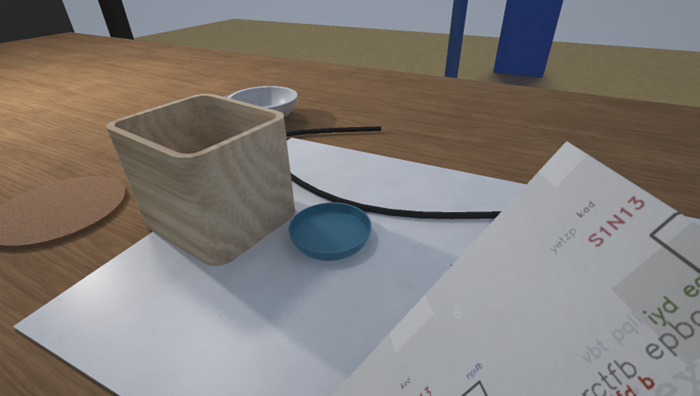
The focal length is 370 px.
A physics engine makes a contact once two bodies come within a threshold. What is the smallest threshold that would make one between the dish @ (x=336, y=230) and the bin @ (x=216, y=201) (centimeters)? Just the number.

0.9

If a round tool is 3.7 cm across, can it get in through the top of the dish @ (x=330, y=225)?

yes

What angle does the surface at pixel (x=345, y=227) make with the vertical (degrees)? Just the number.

90

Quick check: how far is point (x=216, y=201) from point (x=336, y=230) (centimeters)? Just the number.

8.6

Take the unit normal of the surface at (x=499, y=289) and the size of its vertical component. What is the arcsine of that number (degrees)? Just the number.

33

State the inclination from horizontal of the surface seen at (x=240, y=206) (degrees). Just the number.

90

